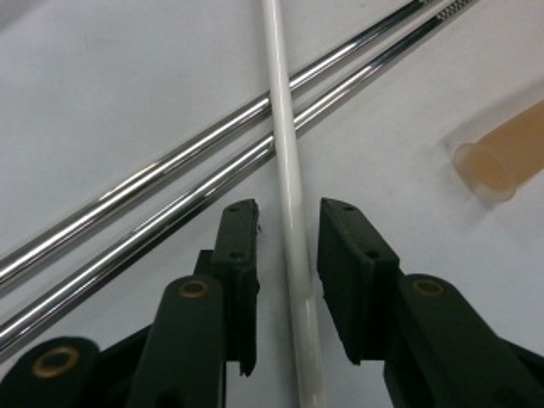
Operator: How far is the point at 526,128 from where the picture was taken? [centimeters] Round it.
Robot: 11 cm
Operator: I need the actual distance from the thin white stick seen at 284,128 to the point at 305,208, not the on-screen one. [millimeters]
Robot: 26 mm
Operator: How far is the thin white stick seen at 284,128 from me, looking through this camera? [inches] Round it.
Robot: 5 in
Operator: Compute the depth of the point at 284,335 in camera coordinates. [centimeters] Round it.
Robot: 11 cm
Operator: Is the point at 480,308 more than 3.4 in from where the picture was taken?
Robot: yes
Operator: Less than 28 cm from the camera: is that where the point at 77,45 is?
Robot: yes
